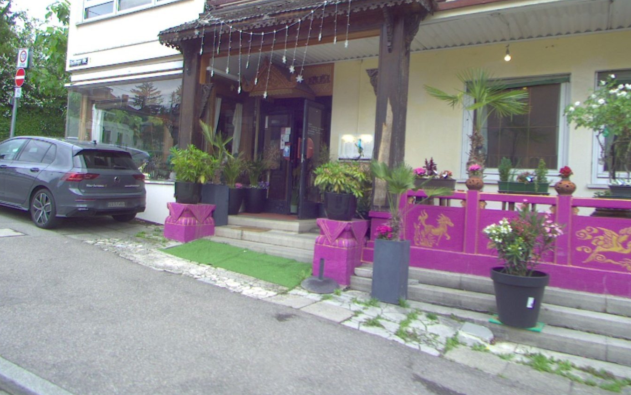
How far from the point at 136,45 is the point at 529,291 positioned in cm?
868

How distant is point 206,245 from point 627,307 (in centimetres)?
568

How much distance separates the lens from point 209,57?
8519 millimetres

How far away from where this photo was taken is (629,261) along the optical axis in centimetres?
504

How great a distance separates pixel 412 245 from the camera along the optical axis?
6.18 metres

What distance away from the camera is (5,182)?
7.96 m

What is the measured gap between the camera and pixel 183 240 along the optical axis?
7615mm

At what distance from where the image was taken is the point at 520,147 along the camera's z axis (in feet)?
35.2

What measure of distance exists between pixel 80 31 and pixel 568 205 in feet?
35.6

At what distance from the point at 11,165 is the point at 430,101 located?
731 cm

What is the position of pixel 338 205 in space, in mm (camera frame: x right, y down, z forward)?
(305, 92, 6120)

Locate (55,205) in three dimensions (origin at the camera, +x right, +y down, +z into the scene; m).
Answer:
(-4.19, 0.12, 7.36)

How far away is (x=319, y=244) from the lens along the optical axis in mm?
6242

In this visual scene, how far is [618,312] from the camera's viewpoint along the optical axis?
4896 millimetres

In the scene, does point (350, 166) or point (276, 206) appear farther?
point (276, 206)

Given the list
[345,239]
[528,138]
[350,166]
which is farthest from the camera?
[528,138]

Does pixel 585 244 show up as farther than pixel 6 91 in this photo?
No

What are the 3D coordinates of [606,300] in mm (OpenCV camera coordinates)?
(3078, 1044, 4944)

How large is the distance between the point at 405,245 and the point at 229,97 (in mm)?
5548

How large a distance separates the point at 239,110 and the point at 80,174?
3.60 meters

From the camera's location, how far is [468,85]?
22.1ft

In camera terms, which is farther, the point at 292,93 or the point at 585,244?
the point at 292,93

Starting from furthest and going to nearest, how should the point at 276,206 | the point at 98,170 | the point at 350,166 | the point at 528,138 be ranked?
the point at 528,138 > the point at 276,206 > the point at 98,170 > the point at 350,166
